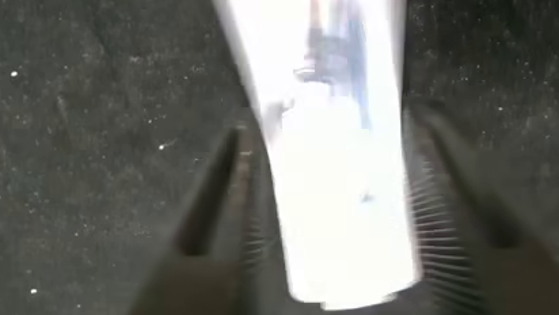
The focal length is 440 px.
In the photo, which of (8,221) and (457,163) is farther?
(8,221)

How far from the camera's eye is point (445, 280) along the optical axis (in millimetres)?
79

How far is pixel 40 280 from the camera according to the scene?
16.6 cm

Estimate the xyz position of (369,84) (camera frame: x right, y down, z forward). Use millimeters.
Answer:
(23, -18, 108)

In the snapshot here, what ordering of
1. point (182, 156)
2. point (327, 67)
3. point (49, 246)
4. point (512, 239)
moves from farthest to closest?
1. point (49, 246)
2. point (182, 156)
3. point (327, 67)
4. point (512, 239)

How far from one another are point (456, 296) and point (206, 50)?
0.082 meters

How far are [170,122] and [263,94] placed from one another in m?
0.032

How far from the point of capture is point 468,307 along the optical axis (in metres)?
0.069

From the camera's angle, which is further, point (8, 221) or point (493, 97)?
point (8, 221)

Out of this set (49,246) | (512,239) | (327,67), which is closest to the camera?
(512,239)

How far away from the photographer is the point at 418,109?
0.119m

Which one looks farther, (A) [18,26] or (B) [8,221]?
(B) [8,221]

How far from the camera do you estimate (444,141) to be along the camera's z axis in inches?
3.88

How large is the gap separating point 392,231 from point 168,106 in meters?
0.073

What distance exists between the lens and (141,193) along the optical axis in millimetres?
143

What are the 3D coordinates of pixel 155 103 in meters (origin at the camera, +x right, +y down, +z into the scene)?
(-0.035, -0.015, 0.123)

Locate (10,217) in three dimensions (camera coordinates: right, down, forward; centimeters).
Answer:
(-8.9, 2.0, 14.9)

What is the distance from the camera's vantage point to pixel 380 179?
117 millimetres

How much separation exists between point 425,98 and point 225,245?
74 millimetres

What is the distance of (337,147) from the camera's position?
11.3 centimetres

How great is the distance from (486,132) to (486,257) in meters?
0.067

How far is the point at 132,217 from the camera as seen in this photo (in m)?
0.149

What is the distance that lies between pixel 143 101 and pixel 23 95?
0.033 m
